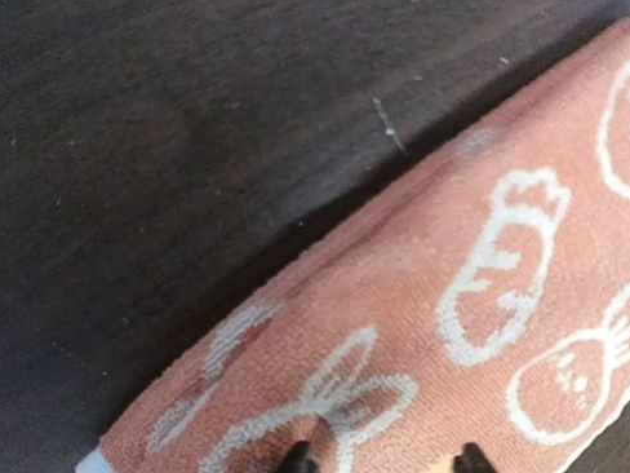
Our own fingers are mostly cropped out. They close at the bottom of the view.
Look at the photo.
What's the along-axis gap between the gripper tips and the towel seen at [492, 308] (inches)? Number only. 1.4
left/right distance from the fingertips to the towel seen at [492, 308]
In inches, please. right: 1.1
